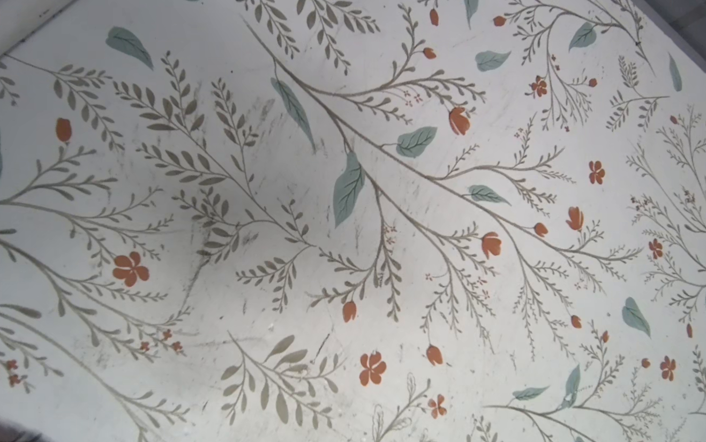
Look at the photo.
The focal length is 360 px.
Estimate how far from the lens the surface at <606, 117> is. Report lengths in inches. 11.7
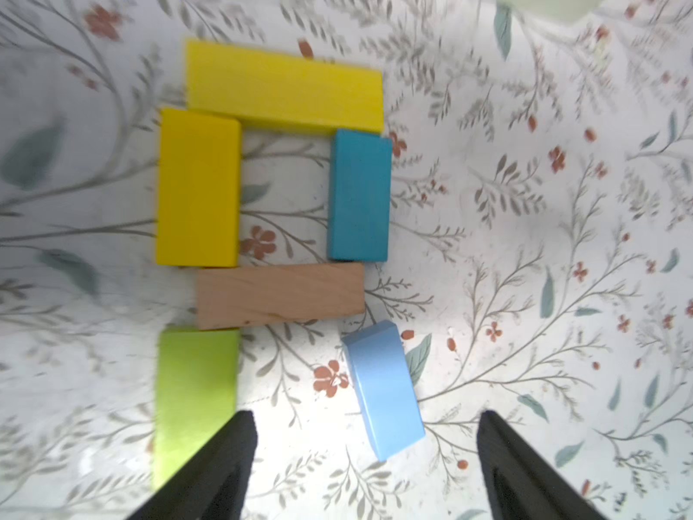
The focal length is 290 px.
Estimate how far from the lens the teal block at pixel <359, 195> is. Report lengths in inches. 5.7
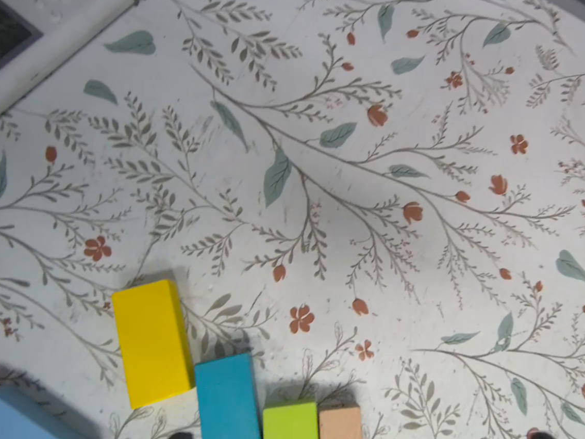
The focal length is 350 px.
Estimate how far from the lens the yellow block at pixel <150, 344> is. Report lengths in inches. 8.1
